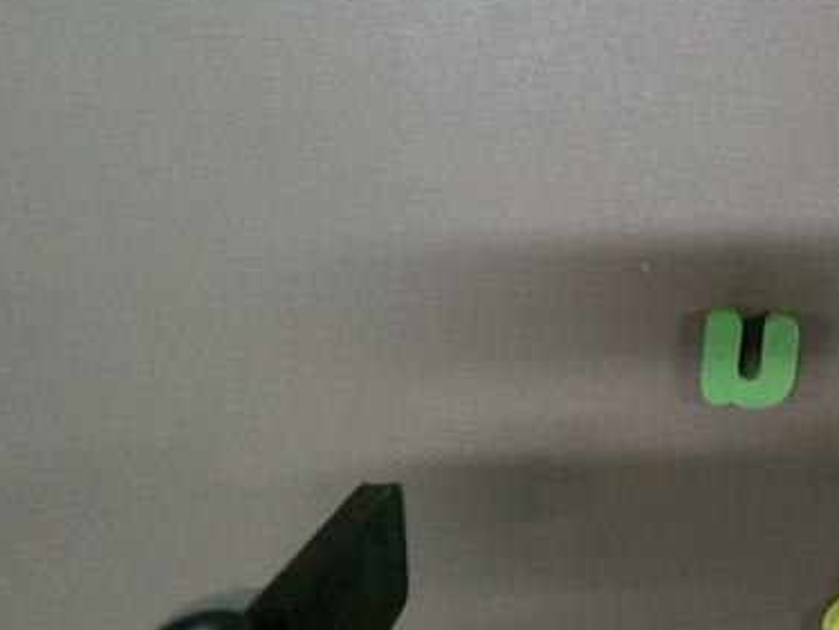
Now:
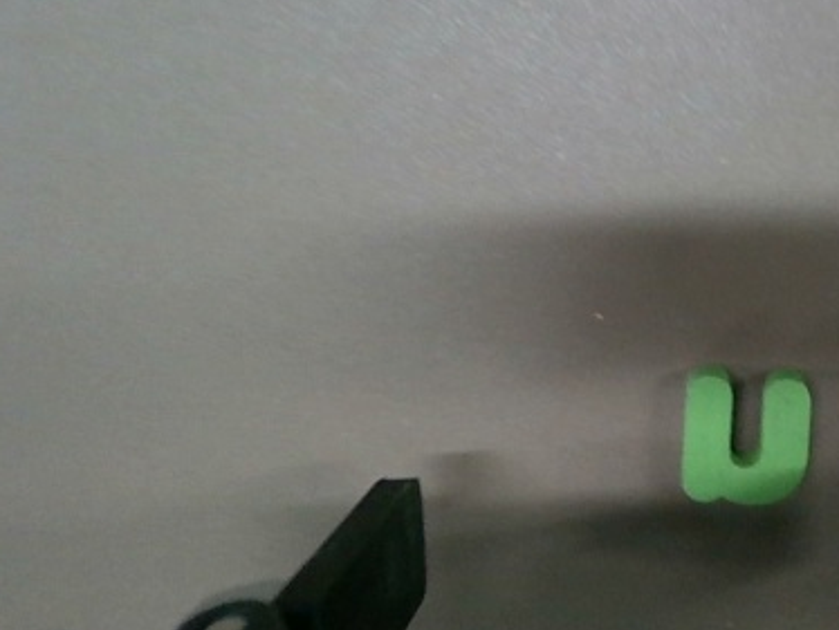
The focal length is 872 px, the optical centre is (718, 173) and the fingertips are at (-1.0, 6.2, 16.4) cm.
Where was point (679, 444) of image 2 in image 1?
[699, 363]
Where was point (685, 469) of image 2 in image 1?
[703, 381]
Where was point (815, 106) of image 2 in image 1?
[811, 117]
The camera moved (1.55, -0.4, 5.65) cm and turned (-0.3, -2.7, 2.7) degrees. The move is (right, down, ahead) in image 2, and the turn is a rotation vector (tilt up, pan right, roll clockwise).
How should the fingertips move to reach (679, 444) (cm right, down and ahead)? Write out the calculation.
Same point in image 1: (699, 363)
Lens distortion: small
Corrected for the turn = (699, 363) rotated by (0.3, 2.7, -2.7) degrees = (749, 358)
Shift in y = 358 - 444 = -86 px
Pixels from centre = 358 - 173 = 185 px
Depth = (focal length * move down - pixels from centre * move ahead) / shift = (872 * (-0.4) - 185 * 5.65) / (-86) = (-348.8 - 1045.25) / (-86) = -1394.05 / (-86) = 16.2 cm
Right of the camera = (x - centre x) * depth / focal length = (679 - 718) * 16.2 / 872 = -0.7 cm
Down from the camera = (y - centre y) * depth / focal length = (444 - 173) * 16.2 / 872 = 5.0 cm
From the fingertips = (right, down, depth) - fingertips = (-0.7, 5.0, 16.2) - (-1.0, 6.2, 16.4) = (0.3, -1.2, -0.2) cm
Between the fingers? maybe
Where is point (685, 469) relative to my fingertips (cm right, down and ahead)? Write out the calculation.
Same point in image 1: (703, 381)
Lens distortion: small
Corrected for the turn = (703, 381) rotated by (0.3, 2.7, -2.7) degrees = (754, 376)
Shift in y = 376 - 469 = -93 px
Pixels from centre = 376 - 173 = 203 px
Depth = (focal length * move down - pixels from centre * move ahead) / shift = (872 * (-0.4) - 203 * 5.65) / (-93) = (-348.8 - 1146.95) / (-93) = -1495.75 / (-93) = 16.1 cm
Right of the camera = (x - centre x) * depth / focal length = (685 - 718) * 16.1 / 872 = -0.6 cm
Down from the camera = (y - centre y) * depth / focal length = (469 - 173) * 16.1 / 872 = 5.5 cm
From the fingertips = (right, down, depth) - fingertips = (-0.6, 5.5, 16.1) - (-1.0, 6.2, 16.4) = (0.4, -0.7, -0.3) cm
Between the fingers? yes
